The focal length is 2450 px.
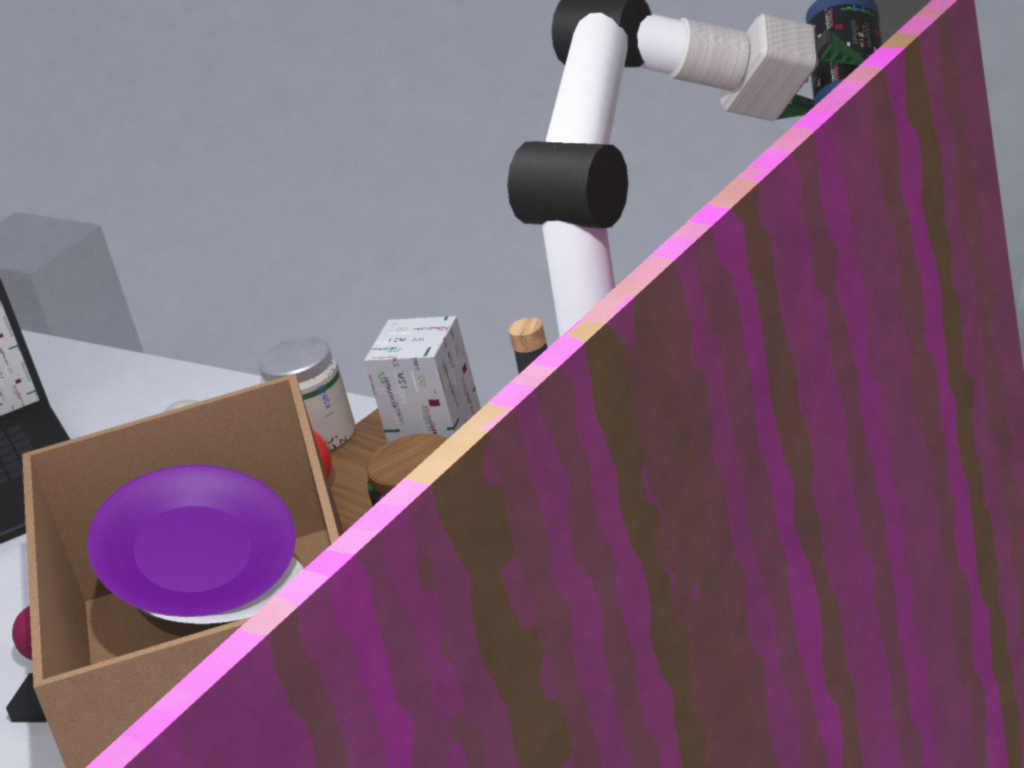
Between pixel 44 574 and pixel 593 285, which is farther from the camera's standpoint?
pixel 44 574

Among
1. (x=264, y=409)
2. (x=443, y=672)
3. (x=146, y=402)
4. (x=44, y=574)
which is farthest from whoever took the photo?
(x=146, y=402)

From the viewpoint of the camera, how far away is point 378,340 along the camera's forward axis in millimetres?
2231

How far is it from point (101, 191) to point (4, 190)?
252 mm

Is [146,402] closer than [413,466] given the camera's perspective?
No

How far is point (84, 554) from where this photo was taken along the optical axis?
229.5cm

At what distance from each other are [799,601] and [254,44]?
3950 millimetres

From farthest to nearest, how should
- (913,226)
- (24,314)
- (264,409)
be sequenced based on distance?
(24,314) > (264,409) > (913,226)

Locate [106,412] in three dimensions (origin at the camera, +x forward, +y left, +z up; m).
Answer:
(2.646, 0.438, -0.031)

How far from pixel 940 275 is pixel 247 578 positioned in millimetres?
673

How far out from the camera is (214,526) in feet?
7.233

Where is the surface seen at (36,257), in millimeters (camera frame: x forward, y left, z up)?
(3864, 750, 200)

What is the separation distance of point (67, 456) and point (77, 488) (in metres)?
0.035

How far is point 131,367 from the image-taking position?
8.937 ft

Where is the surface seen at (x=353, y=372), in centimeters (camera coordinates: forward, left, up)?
(412.1, 26.7, 1.9)

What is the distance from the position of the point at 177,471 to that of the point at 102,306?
1.768m

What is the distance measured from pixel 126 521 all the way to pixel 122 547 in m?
0.030

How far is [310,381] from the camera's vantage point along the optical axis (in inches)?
95.28

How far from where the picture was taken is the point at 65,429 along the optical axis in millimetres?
2634

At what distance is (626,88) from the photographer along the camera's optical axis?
4.881 meters

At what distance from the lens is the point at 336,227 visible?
4623mm

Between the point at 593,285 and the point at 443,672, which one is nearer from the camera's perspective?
the point at 443,672

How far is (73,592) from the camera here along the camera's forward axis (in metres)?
2.253
